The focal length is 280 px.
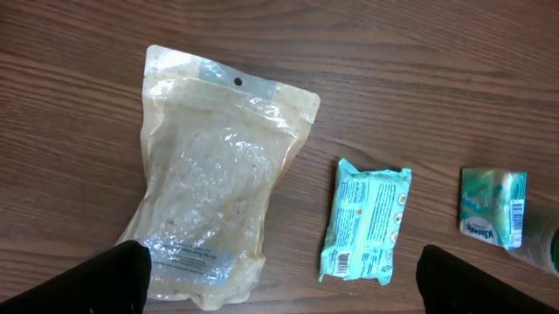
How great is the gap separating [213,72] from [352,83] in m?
0.14

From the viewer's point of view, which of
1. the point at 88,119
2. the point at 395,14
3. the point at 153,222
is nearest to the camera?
the point at 153,222

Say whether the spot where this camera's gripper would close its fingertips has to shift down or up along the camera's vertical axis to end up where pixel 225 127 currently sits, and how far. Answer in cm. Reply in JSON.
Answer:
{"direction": "up", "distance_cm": 6.0}

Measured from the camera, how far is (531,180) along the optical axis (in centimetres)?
32.9

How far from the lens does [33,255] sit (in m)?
0.27

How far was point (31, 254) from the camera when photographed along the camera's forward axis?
266 mm

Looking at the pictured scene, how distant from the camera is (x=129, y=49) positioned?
0.26m

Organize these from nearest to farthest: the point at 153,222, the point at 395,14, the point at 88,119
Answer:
the point at 153,222 < the point at 88,119 < the point at 395,14

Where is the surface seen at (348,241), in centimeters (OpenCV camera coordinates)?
(6.8, 8.4, 28.3)

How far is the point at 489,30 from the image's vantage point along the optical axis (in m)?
0.31

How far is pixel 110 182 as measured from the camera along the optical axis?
0.27 meters

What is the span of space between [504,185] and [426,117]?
9.8 centimetres

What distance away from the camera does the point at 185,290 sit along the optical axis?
256 millimetres

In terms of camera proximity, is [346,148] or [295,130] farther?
[346,148]

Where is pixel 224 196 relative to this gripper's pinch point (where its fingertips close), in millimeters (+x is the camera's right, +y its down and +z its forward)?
(-48, 1, 155)

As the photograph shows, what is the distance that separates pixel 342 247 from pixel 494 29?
0.951 feet

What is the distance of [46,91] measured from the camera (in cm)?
25.7

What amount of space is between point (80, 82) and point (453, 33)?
1.245 ft

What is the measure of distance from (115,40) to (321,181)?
240 millimetres

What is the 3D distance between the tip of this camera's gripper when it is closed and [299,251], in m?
0.22

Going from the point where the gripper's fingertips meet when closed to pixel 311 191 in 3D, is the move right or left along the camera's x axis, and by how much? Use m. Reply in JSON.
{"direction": "right", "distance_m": 0.033}

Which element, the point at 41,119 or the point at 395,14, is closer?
the point at 41,119

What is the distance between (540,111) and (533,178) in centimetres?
7.8

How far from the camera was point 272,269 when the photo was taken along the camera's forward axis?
298 mm

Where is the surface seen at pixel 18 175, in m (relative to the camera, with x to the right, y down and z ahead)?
(-0.242, 0.017, 0.259)

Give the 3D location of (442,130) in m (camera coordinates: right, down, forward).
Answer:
(0.178, -0.030, 0.310)

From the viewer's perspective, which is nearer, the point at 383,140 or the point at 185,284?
the point at 185,284
